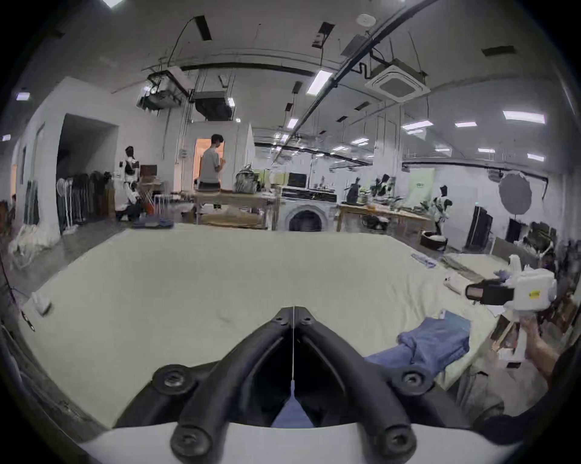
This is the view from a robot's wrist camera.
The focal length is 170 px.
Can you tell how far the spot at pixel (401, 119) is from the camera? Roughly 17.9 feet
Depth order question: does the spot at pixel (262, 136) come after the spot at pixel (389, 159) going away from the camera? Yep
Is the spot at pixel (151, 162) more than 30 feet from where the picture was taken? Nope
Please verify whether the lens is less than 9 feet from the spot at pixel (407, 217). Yep
